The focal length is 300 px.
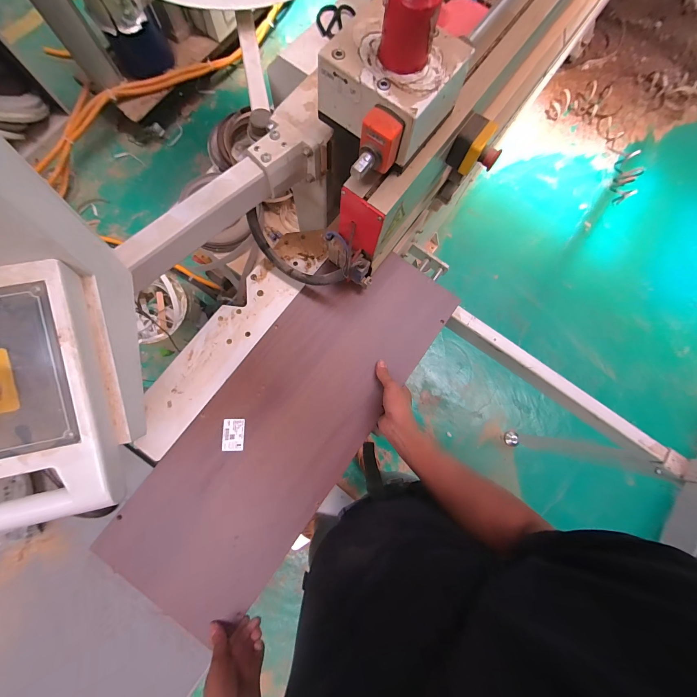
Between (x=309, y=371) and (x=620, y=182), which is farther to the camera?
(x=620, y=182)

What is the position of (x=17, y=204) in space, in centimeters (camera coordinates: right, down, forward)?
(-26.8, -11.7, 24.3)

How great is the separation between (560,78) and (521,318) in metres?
1.519

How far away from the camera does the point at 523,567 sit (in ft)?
0.761

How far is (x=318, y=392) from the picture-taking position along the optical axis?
624mm

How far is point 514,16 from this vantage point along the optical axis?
0.527m

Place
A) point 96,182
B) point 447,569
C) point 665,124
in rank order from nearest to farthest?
point 447,569
point 96,182
point 665,124

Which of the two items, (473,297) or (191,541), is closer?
(191,541)

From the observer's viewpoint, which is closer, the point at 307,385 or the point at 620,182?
the point at 307,385

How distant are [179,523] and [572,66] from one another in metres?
2.941

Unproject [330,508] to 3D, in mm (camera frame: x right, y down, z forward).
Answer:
(-84, 752, 1412)

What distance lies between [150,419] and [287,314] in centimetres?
33.3

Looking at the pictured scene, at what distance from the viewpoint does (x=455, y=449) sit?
1.476 metres

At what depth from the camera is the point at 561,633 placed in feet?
0.584

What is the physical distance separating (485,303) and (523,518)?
1400 millimetres

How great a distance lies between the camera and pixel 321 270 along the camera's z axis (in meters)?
0.655

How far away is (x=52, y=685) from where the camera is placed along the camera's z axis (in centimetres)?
52.5

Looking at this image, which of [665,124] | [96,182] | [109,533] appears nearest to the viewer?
[109,533]

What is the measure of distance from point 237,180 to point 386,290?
13.98 inches

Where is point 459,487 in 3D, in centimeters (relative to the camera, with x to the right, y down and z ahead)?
(16.8, 21.0, 45.2)

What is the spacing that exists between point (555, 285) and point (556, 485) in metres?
1.014

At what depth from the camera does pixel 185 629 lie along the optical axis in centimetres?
51.7

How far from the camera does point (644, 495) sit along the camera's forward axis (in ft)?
3.194
